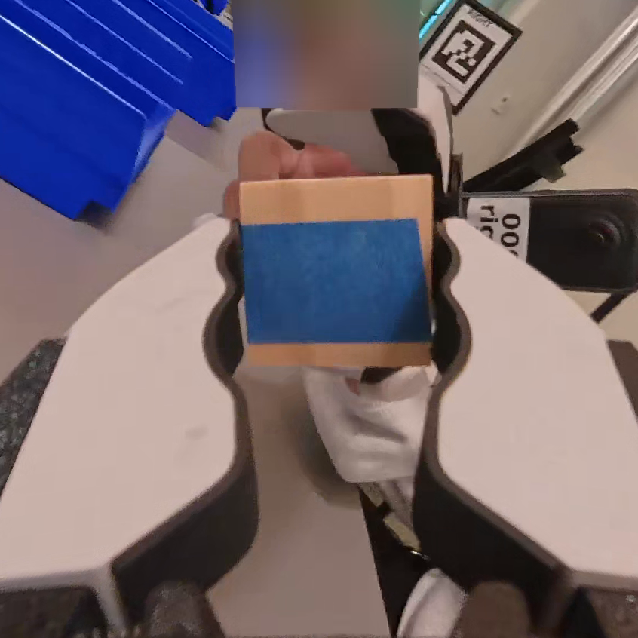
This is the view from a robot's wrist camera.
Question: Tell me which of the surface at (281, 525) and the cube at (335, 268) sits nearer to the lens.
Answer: The cube at (335, 268).

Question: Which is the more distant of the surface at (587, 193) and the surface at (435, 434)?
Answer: The surface at (587, 193).

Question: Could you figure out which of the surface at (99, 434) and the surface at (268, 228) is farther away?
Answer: The surface at (268, 228).

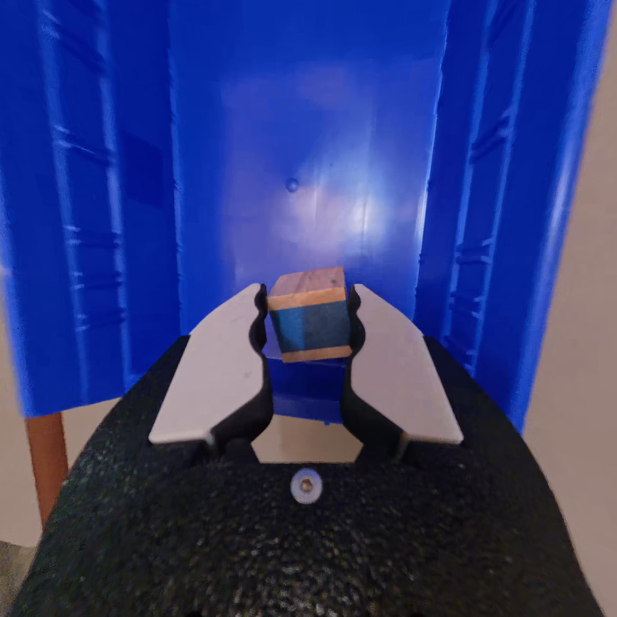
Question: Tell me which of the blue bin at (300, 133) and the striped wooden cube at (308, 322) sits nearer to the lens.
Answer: The striped wooden cube.

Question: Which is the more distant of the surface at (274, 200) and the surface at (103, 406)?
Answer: The surface at (103, 406).

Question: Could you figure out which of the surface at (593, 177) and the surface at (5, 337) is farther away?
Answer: The surface at (5, 337).

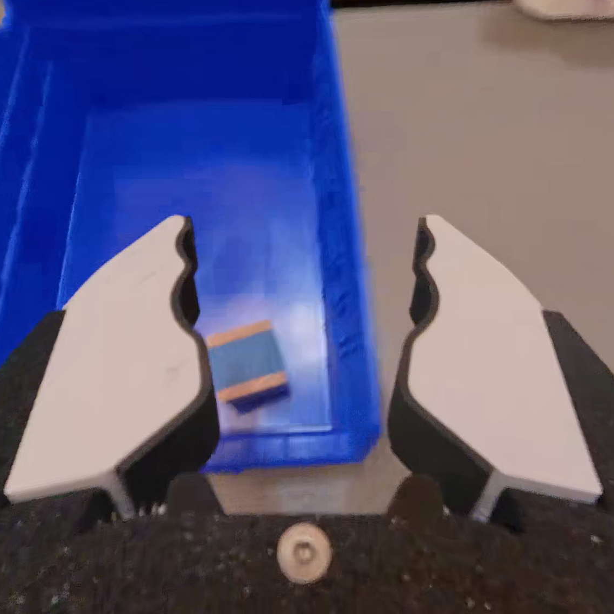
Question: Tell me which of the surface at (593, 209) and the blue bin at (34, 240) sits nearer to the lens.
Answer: The blue bin at (34, 240).

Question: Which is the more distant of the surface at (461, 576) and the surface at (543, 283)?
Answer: The surface at (543, 283).

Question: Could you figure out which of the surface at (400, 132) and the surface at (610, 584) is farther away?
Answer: The surface at (400, 132).

